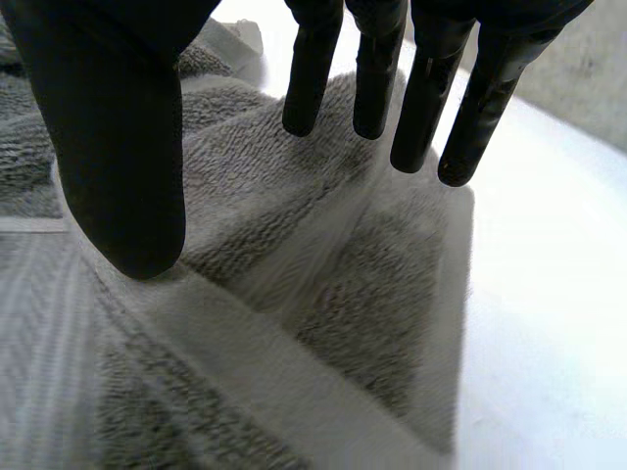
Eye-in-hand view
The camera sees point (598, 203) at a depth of 44 cm.
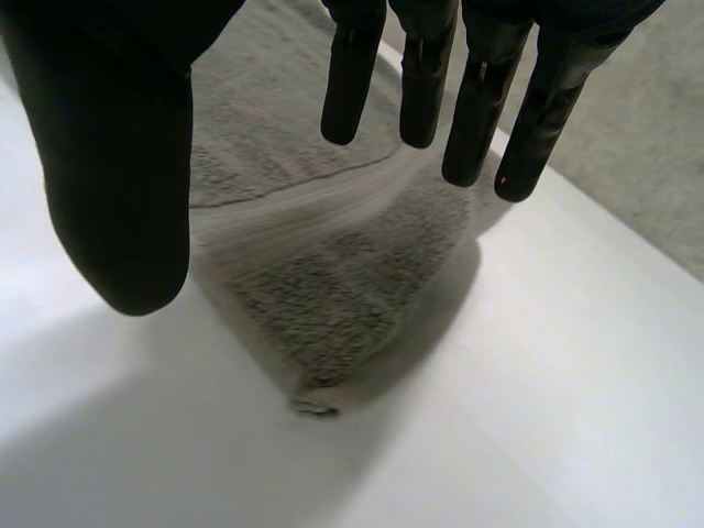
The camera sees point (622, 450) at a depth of 34 cm.
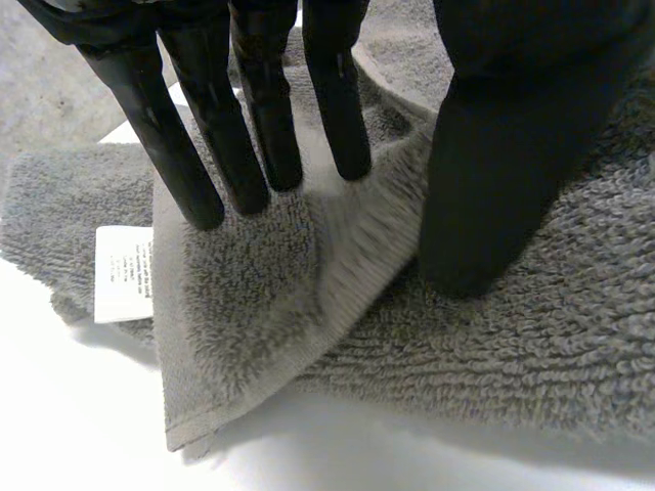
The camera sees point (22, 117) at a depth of 62 cm.
